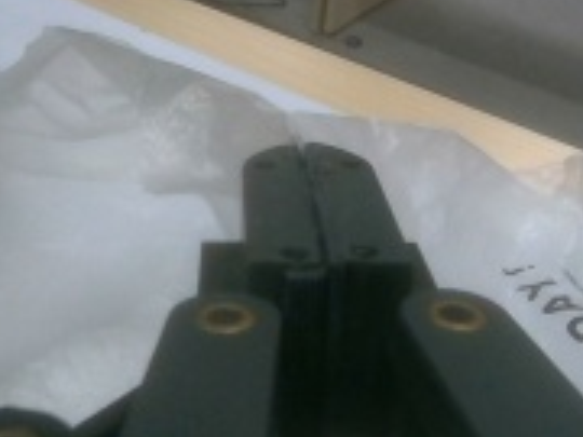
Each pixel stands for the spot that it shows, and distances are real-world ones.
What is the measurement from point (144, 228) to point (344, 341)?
30.1cm

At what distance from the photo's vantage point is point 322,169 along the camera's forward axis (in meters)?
0.113

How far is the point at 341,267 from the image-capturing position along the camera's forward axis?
0.082 metres

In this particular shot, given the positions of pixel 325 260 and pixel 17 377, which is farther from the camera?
pixel 17 377

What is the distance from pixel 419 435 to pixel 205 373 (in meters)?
0.023

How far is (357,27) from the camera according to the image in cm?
202.9

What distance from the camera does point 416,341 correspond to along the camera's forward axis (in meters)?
0.069

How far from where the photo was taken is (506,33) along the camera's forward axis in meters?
2.100

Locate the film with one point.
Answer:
(4, 205)

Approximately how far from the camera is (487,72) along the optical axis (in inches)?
75.59

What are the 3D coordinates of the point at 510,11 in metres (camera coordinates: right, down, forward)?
(0.681, -0.653, 2.211)

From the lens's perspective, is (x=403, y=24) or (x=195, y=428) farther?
(x=403, y=24)

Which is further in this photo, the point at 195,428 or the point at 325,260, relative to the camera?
the point at 325,260

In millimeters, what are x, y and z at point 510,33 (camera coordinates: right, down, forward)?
(645, -552, 2102)

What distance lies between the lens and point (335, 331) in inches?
3.27

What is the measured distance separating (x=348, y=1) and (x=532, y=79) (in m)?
0.544

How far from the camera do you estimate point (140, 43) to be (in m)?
0.518

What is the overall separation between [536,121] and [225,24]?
1351 millimetres
